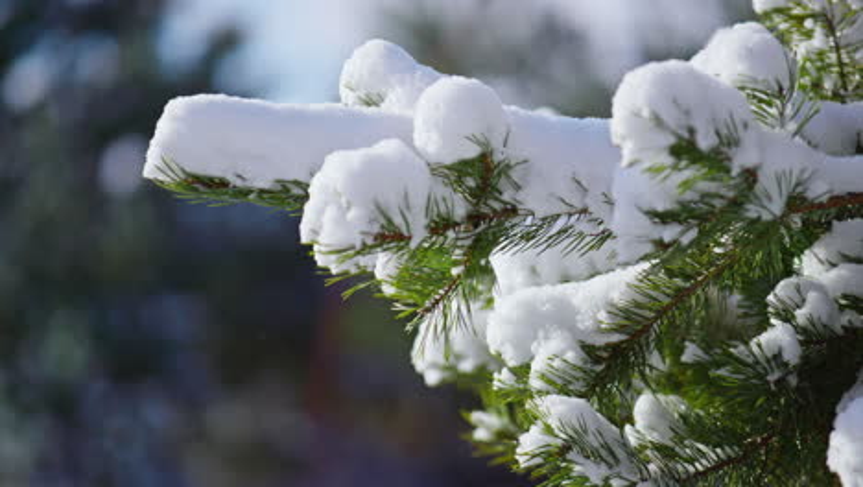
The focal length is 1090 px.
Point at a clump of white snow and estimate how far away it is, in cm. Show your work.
Position in the image: (260, 137)
Opposite edges: (150, 144), (410, 130)
Size in pixels = √((410 - 150)² + (144 - 130)²) = 260 px
Actual size ≈ 18.7 cm
Depth = focal length · actual size / size in pixels = 1090 · 18.7 / 260 = 78.4 cm
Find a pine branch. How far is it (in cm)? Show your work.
Position in the image: (231, 190)
Opposite edges: (155, 179), (307, 200)
Size in pixels = √((307 - 155)² + (200 - 179)²) = 153 px
Actual size ≈ 11.2 cm
Depth = focal length · actual size / size in pixels = 1090 · 11.2 / 153 = 79.8 cm
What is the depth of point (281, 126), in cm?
78.6
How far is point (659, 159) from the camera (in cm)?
70.8
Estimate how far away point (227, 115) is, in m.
0.777
